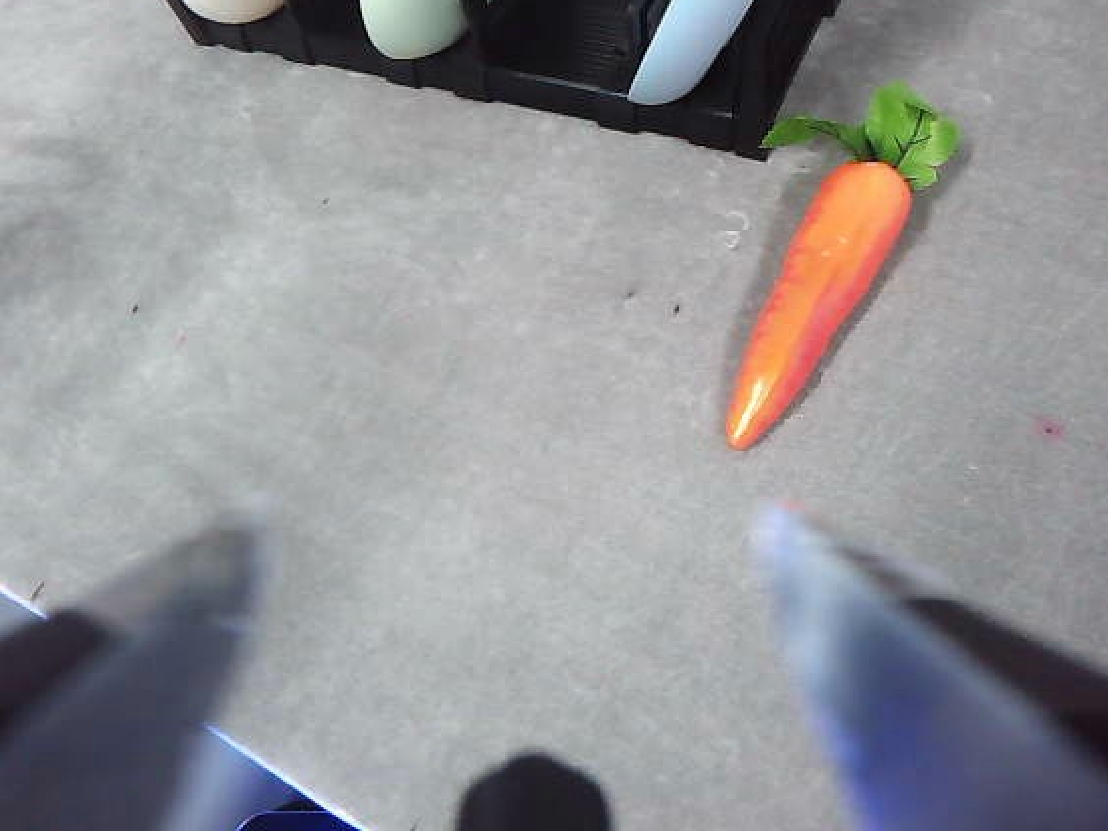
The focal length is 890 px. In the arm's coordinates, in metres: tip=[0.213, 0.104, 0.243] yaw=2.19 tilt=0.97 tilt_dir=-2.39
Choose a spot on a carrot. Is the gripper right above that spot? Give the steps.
Carrot: at (853, 222)
Going straight down, the gripper lands at: (635, 778)
Offset right in the picture: about 0.111 m
Offset up in the picture: about 0.206 m
Picture right, in the arm's axes = (cos(yaw), sin(yaw)) = (cos(2.19), sin(2.19)) = (-0.580, 0.814)
Picture up, in the arm's axes = (-sin(yaw), cos(yaw)) = (-0.814, -0.580)
Move = offset right * picture right + offset up * picture up = 0.111 * (-0.580, 0.814) + 0.206 * (-0.814, -0.580) = (-0.232, -0.029) m
New position = tip + move = (0.213, 0.104) + (-0.232, -0.029) = (-0.019, 0.075) m
Distance to move = sqrt((-0.232)^2 + (-0.029)^2) = 0.234 m
Lined up (within 0.02 m)? 0.234 >= 0.02, so no
